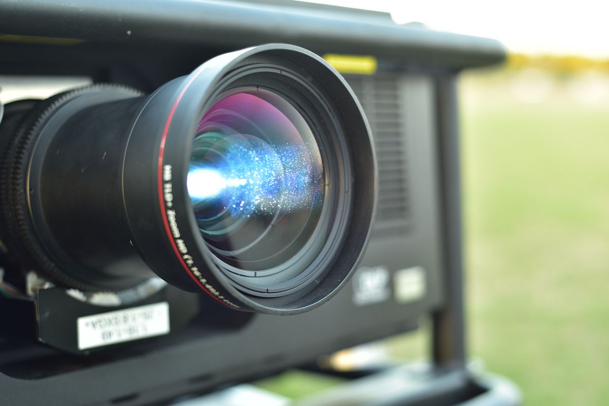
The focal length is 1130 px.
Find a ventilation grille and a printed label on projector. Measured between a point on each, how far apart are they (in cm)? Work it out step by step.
Ventilation grille: pixel (386, 144), depth ≈ 90.6 cm
Printed label on projector: pixel (123, 326), depth ≈ 74.6 cm
Difference across the image ≈ 22.6 cm
Depth difference = 90.6 − 74.6 = 16.0 cm
Distance = √(difference across the image² + depth difference²) = √(22.6² + 16.0²) = 27.7 cm
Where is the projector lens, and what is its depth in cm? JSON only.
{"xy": [256, 183], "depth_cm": 70.8}
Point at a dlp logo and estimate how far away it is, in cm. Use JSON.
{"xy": [371, 285], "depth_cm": 89.3}
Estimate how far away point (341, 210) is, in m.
0.717
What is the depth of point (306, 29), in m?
0.800
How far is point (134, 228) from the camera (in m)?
0.655
